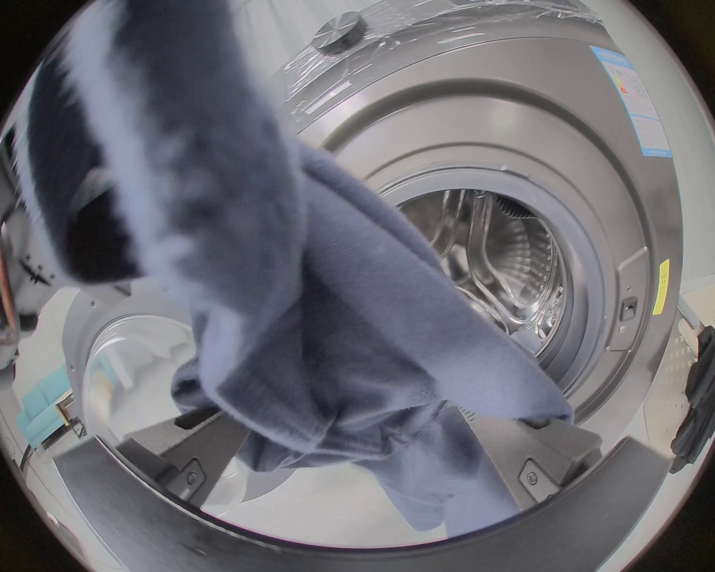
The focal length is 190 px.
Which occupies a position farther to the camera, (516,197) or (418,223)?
(418,223)

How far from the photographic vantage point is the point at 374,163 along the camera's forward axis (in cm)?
15.9

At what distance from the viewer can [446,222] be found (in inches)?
15.50

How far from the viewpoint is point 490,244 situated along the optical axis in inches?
15.26

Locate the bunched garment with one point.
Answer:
[358,356]

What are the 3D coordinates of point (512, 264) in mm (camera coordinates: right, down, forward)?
(347, -46, 366)

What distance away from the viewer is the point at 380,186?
0.535 ft

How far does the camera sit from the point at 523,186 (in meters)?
0.11

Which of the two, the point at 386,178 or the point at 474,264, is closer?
the point at 386,178

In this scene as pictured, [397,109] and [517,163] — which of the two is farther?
[397,109]

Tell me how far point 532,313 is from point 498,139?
0.43 meters

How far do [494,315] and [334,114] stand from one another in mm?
502

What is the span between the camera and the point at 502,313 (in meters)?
0.40

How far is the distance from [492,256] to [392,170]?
36.0 cm

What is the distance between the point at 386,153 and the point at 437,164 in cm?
4.7

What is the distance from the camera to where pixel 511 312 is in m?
0.39

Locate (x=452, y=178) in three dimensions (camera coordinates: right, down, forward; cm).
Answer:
(7.3, -8.4, 13.1)

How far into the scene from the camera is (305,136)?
0.541ft
